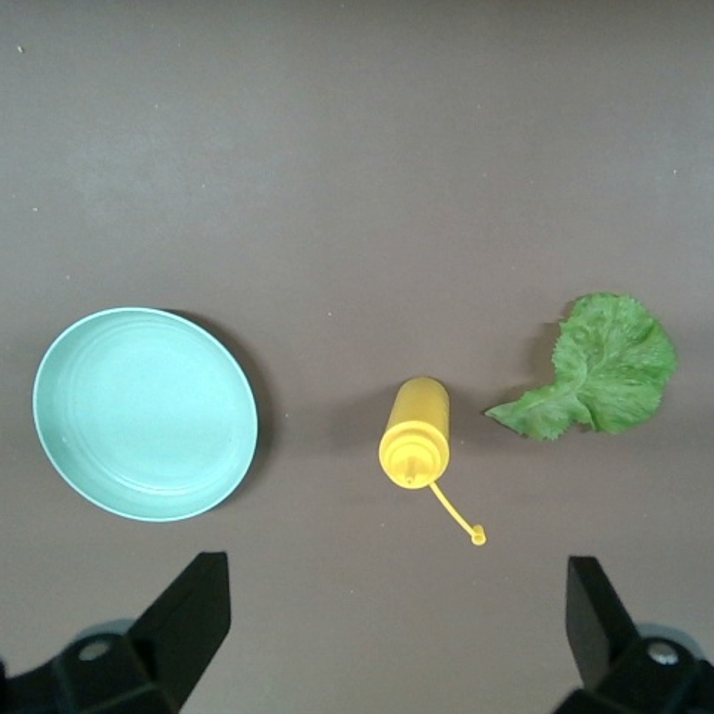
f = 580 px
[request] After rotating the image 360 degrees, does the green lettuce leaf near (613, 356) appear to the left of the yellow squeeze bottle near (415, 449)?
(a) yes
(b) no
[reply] b
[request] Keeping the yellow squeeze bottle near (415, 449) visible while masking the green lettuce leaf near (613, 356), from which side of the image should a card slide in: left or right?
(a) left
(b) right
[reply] b
